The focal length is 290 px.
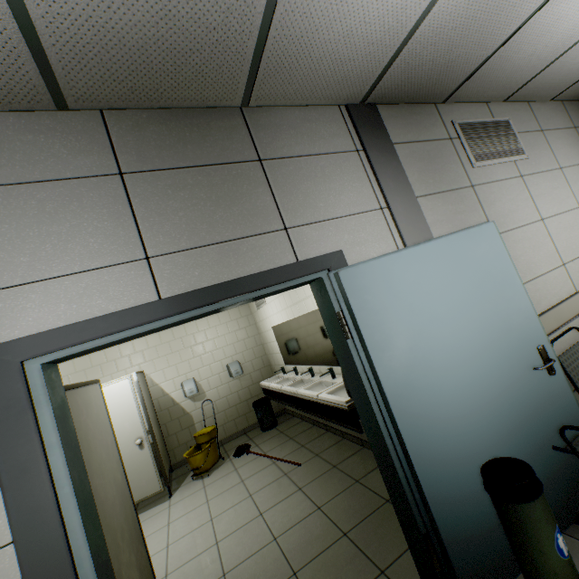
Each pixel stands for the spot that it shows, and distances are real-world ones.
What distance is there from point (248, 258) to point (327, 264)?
512mm

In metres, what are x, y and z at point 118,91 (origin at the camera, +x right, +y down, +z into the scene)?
(-0.89, -1.03, 1.51)

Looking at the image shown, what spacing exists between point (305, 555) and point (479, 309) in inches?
95.7

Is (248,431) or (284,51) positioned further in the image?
(248,431)

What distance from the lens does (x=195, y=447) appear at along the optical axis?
16.7 feet

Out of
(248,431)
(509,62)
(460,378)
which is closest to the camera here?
(460,378)

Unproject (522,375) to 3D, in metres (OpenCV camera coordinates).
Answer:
(1.61, 0.60, 2.00)

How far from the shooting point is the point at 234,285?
1.60m

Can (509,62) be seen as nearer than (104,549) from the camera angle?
No

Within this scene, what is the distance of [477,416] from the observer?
1.83 m

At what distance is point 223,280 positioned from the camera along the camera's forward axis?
63.3 inches

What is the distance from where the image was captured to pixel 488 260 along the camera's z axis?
7.02ft

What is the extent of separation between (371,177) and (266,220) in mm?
961

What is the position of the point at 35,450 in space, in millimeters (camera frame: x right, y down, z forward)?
(-1013, 644, 1155)

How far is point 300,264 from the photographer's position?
1780 millimetres

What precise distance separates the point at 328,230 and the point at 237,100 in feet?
3.30

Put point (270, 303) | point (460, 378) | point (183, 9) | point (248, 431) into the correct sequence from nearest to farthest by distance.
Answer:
point (183, 9) → point (460, 378) → point (270, 303) → point (248, 431)

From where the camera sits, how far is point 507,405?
1.91 m

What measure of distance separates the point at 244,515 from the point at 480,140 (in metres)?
4.67

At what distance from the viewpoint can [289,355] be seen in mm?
5363

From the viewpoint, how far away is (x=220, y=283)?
158 cm

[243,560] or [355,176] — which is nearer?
[355,176]

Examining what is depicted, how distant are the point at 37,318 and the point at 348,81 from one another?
91.5 inches
